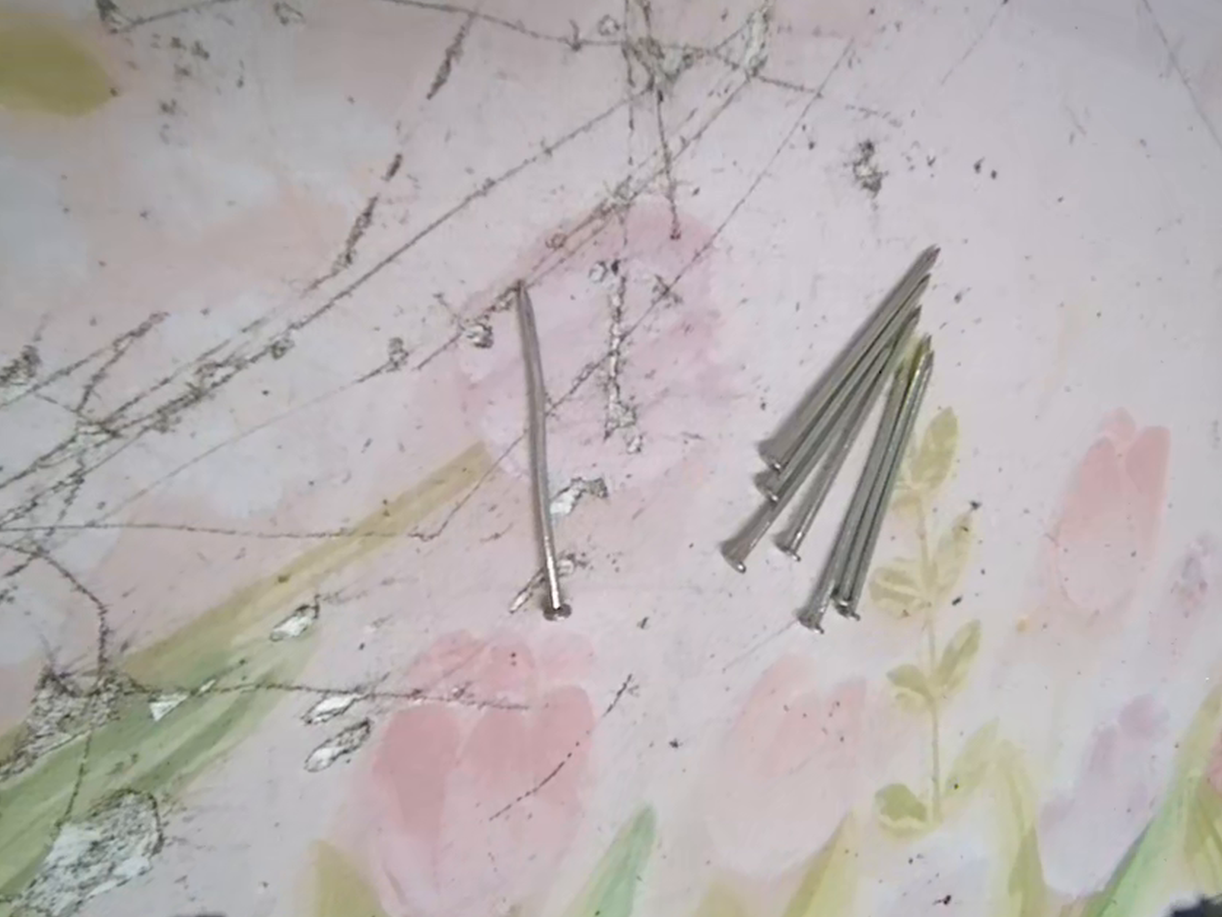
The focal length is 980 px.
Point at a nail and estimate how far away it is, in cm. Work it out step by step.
Location: (554, 599)
Edges: (521, 285), (557, 618)
Size in pixels = √((557 - 521)² + (618 - 285)²) = 335 px
True size ≈ 7.6 cm
Depth = focal length · true size / size in pixels = 980 · 7.6 / 335 = 22.2 cm
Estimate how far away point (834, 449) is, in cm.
27.1
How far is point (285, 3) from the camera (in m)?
0.187
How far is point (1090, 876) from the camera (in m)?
0.370
